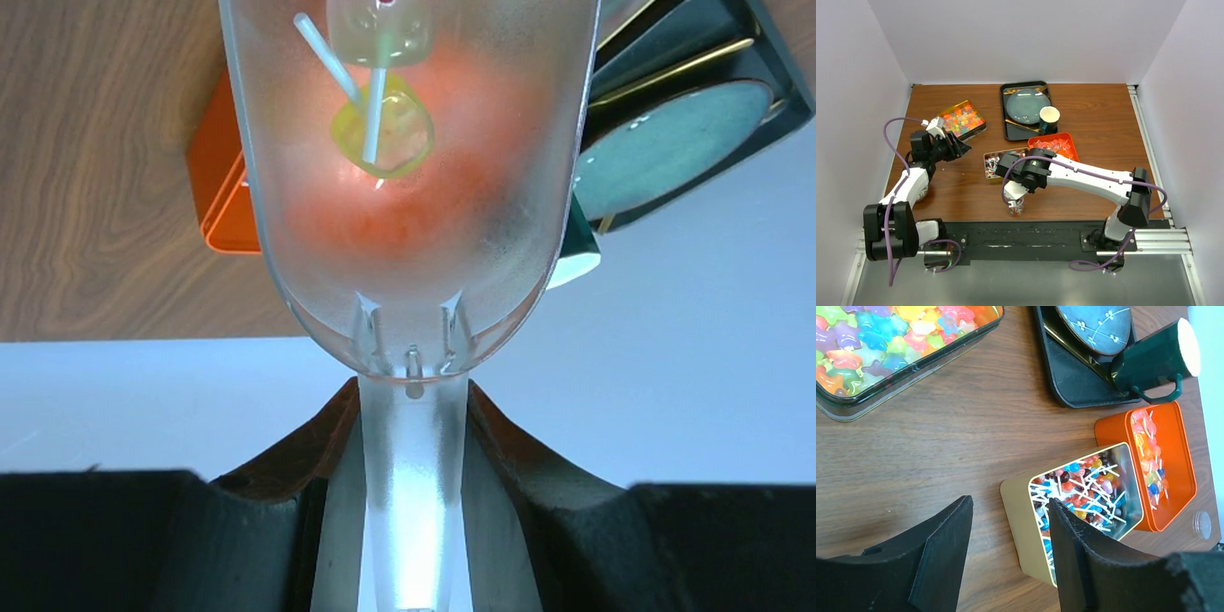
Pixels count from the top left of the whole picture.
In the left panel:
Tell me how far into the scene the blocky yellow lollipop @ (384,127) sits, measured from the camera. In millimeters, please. Depth: 104 millimeters.
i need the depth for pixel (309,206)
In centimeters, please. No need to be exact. Close to 11 centimeters.
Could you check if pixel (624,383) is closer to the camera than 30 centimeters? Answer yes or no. No.
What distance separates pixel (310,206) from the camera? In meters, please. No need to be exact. That's 0.11 meters.
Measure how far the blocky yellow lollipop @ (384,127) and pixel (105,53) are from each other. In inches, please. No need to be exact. That's roughly 8 inches.
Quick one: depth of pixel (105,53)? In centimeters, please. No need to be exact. 23 centimeters or so.
